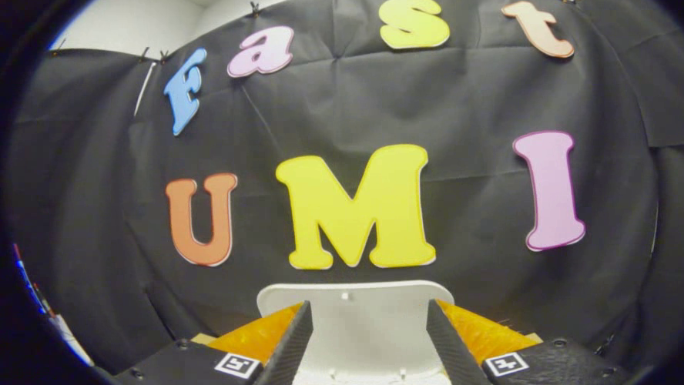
Looking at this photo, is point (380, 78) or point (222, 61) farther from where the picture was taken?
Point (222, 61).
If I'm looking through this camera, how far away is point (175, 276) in inches?
26.4 inches.
What is the direct line distance between point (380, 78) and point (175, 276) in inches?
37.3 inches.
Depth of point (416, 308) from the viewer in inches?
7.6 inches.
What is the distance between point (416, 308) and point (330, 369), measured point to point in inches?
6.4 inches.
Quick check: how far is point (444, 339) from point (212, 117) in inches?
31.5 inches.
What's the distance to point (444, 339) from the camera position in inches?
3.4 inches.
Checking: how far is point (330, 369) from my camera right now in inches?
9.1 inches.
